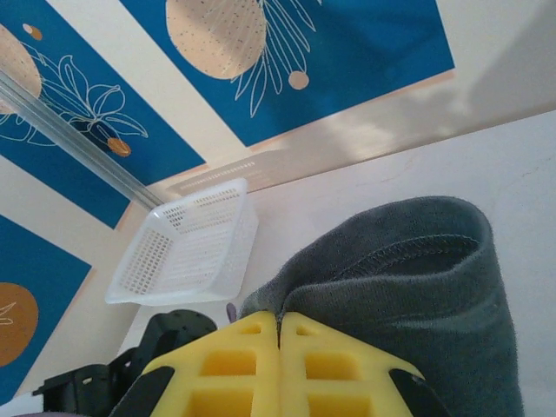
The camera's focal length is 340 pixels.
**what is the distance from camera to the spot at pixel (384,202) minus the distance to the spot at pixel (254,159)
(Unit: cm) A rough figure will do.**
-17

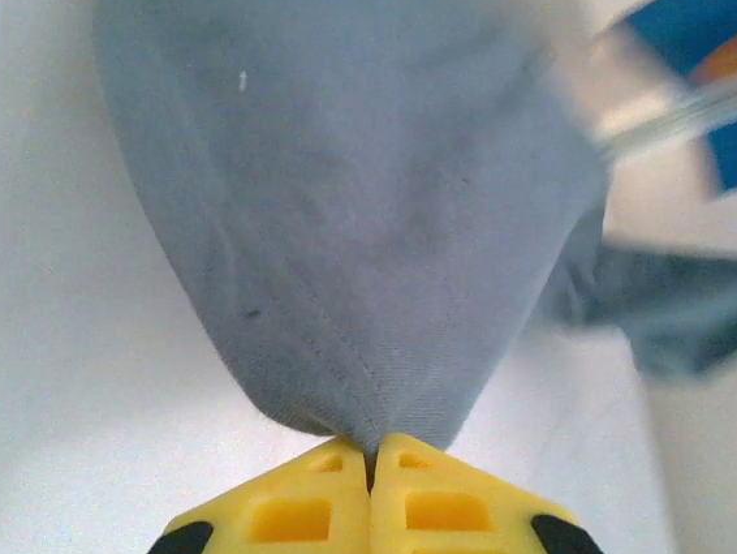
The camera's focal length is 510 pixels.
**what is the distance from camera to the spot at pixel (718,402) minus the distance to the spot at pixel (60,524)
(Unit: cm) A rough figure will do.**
45

